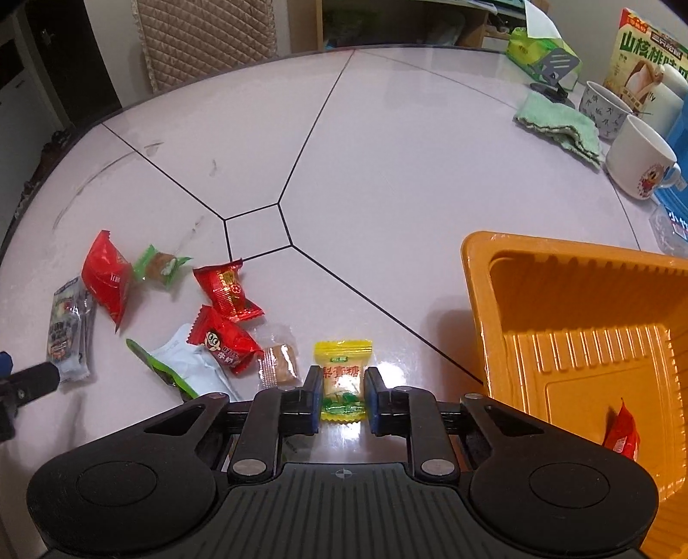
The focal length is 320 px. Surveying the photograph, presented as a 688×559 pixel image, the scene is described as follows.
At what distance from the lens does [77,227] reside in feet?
0.79

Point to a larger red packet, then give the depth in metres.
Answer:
(105, 280), 0.173 metres

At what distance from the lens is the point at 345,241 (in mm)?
225

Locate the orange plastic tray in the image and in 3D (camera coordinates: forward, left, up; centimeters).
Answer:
[486,309], at (12.6, -5.9, -0.5)

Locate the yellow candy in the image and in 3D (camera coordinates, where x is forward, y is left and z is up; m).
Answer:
[343, 377], at (0.168, 0.000, -0.043)

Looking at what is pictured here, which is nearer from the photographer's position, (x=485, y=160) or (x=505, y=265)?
(x=505, y=265)

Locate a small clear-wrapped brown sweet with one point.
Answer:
[279,362]

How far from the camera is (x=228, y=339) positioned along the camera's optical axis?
16.4 centimetres

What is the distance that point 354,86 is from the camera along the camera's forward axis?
344 millimetres

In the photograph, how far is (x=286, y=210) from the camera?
239 millimetres

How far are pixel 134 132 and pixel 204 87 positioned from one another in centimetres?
12.3

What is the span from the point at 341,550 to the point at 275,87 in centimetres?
44.7

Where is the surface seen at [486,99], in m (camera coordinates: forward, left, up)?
(0.343, -0.191, 0.265)

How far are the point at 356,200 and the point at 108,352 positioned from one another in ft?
0.72

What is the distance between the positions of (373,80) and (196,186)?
0.27 metres

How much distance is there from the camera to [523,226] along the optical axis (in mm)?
235

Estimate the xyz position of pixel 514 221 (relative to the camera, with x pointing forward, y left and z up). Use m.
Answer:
(0.237, -0.142, 0.063)

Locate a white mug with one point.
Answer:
(643, 161)

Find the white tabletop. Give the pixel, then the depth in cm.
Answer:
(386, 151), 27.5 cm

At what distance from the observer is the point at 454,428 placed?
0.09 m

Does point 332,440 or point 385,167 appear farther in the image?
point 385,167

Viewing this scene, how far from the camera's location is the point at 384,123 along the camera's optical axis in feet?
0.98

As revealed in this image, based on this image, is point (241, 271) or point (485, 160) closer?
point (241, 271)
